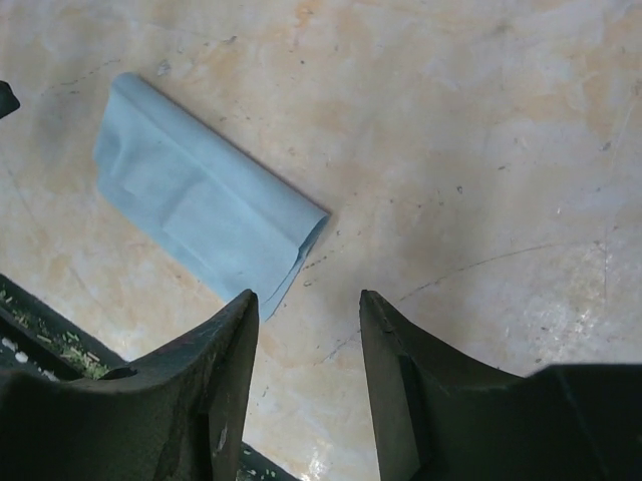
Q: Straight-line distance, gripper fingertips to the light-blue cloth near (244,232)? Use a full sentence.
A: The distance separating the light-blue cloth near (244,232) from the fingertips is 5.9 cm.
